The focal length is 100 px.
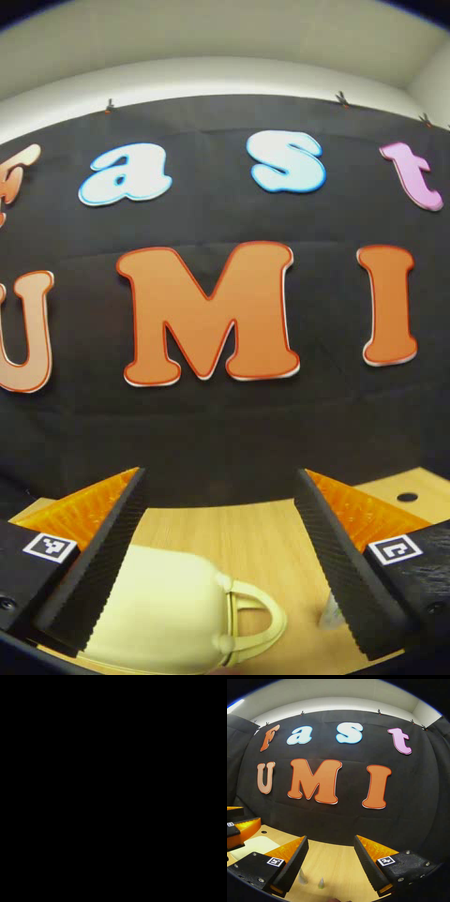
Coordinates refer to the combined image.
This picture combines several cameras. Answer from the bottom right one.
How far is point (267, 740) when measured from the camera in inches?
24.95

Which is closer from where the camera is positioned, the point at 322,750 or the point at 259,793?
the point at 322,750

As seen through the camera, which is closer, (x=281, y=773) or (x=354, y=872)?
(x=354, y=872)

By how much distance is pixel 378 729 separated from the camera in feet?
1.669

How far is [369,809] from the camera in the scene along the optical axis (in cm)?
55.8

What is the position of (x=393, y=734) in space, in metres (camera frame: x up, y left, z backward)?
(0.414, -0.358, -0.489)

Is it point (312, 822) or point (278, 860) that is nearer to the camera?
point (278, 860)

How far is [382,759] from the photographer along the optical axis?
0.520 m

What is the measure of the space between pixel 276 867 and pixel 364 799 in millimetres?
546

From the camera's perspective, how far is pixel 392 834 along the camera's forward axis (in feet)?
1.805

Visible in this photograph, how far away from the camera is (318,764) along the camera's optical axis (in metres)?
0.573

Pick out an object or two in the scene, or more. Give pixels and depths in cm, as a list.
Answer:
- bench (334, 865): 43.2 cm

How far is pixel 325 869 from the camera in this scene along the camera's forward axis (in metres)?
0.380

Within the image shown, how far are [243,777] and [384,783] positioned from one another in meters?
1.211

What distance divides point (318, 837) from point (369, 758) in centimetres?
65.4

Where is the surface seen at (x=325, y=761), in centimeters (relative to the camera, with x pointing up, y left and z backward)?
(18.8, 7.0, -56.4)

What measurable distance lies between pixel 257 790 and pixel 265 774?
173mm

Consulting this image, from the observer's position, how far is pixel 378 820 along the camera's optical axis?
0.556 m
